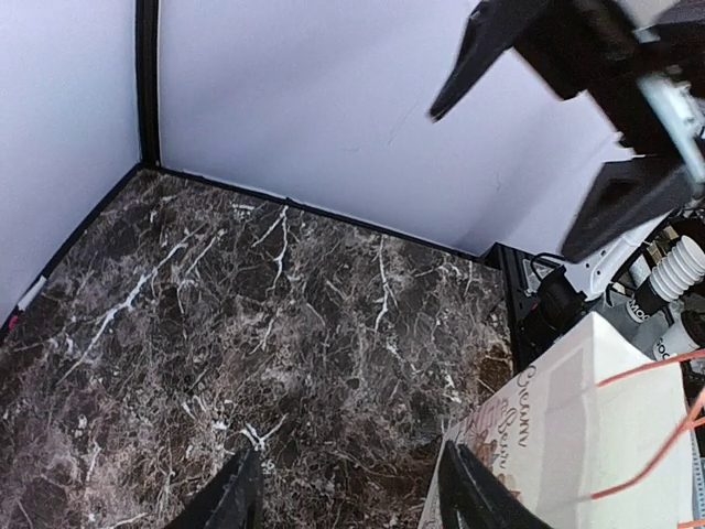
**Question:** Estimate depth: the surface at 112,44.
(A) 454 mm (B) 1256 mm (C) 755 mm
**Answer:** A

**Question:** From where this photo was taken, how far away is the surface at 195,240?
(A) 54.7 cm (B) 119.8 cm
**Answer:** A

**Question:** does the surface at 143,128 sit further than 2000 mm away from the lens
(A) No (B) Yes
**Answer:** A

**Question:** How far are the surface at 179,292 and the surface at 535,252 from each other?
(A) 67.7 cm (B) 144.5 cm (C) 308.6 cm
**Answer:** A

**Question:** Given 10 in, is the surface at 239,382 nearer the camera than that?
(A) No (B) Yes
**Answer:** A

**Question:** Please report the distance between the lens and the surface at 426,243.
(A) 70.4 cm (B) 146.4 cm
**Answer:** A

